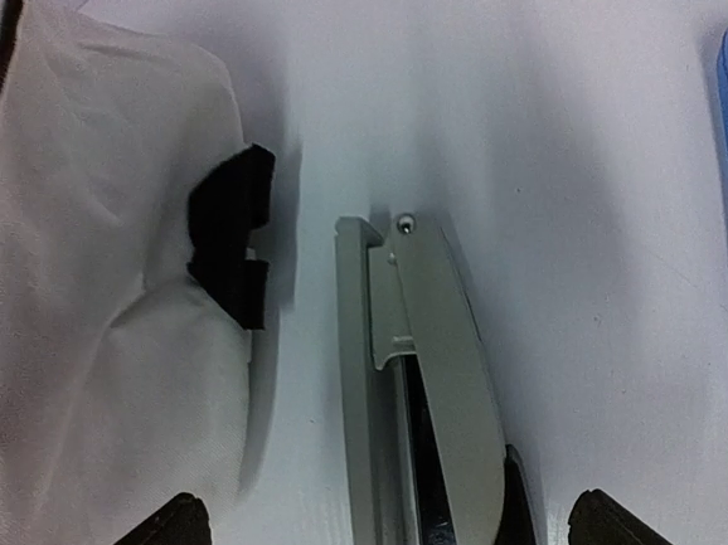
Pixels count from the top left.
Question: From the camera's view, to catch the silver stapler before it topples sideways into the black buckle, put the support on its left or right side?
Answer: left

Question: Reading the picture upward from its lower edge, which comes last, the silver stapler or the black buckle?
Answer: the black buckle

Question: In 'from the camera, the silver stapler is on the ___ of the black buckle', which option is correct, left or right?
Answer: right

